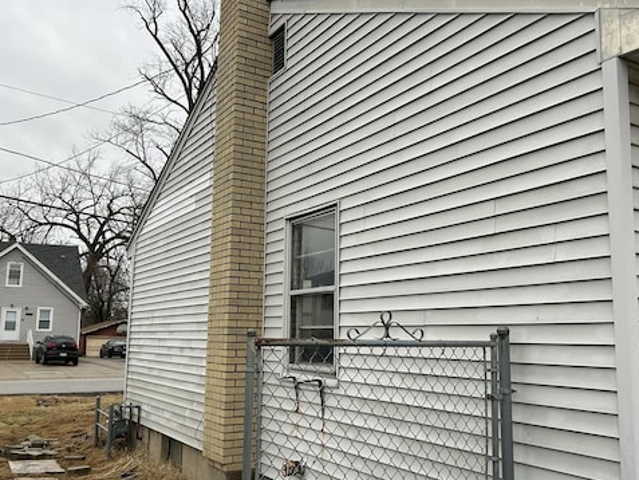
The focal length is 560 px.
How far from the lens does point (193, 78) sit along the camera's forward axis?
72.0ft

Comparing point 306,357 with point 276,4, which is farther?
point 276,4

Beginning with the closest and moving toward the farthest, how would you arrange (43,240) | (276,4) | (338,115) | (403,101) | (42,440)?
(403,101) → (338,115) → (276,4) → (42,440) → (43,240)

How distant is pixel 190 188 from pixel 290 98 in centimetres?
253

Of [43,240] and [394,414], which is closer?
[394,414]

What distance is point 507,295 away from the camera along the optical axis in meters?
3.26

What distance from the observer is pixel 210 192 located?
7056 mm

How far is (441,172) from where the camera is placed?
12.5 feet

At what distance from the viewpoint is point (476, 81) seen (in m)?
3.64

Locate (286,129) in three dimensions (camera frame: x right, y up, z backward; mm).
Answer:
(-350, 1149, -5893)

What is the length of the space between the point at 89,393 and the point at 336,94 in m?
16.1

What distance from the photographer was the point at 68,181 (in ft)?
129

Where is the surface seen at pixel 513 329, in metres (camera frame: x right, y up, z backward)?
(1.09, -0.50, -3.19)

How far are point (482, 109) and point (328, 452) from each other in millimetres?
2875

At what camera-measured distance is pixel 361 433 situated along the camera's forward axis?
422 centimetres

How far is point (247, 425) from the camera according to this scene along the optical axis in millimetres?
2940

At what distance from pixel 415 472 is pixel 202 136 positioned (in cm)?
529

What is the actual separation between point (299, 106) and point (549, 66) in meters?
2.95

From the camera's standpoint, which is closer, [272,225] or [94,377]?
[272,225]

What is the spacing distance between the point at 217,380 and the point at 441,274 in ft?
9.93

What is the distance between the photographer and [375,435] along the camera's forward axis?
160 inches

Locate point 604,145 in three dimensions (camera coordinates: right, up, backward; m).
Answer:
(1.38, 0.46, -2.77)

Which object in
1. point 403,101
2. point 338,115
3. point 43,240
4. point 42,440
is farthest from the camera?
point 43,240
